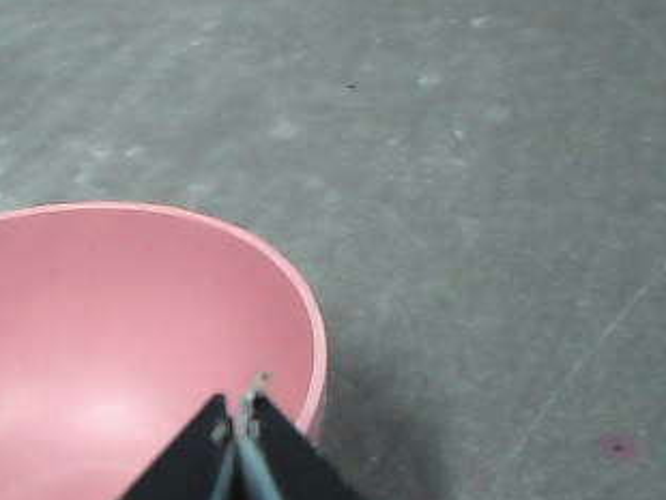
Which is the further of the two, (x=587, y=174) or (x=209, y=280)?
(x=587, y=174)

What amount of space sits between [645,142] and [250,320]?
24.8cm

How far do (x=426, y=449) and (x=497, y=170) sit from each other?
0.171 metres

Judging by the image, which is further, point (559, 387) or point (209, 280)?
point (559, 387)

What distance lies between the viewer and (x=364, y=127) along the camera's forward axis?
0.477m

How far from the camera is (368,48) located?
56.1cm

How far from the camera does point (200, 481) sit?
102mm

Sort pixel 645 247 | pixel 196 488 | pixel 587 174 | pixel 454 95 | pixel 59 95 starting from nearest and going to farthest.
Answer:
pixel 196 488, pixel 645 247, pixel 587 174, pixel 454 95, pixel 59 95

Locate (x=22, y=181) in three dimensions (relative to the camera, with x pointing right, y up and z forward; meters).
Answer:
(-0.149, 0.033, 0.453)

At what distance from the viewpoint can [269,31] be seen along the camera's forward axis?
0.595 meters

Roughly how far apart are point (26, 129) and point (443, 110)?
21.7 centimetres

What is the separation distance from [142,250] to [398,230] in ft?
0.456

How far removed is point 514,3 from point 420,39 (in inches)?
2.94

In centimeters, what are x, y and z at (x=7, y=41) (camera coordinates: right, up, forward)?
(-21.1, 13.5, 60.9)

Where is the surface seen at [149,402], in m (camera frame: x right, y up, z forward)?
(-0.057, -0.048, 0.298)

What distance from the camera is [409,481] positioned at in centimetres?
28.8

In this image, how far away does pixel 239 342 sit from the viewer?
275mm

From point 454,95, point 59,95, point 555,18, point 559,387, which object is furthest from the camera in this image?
point 555,18

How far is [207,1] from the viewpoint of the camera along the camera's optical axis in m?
0.650

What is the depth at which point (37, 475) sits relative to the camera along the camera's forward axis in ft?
0.952

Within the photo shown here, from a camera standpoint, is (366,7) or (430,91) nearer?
(430,91)

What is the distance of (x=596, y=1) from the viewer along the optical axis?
0.592m

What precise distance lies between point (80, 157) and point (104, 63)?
121 mm
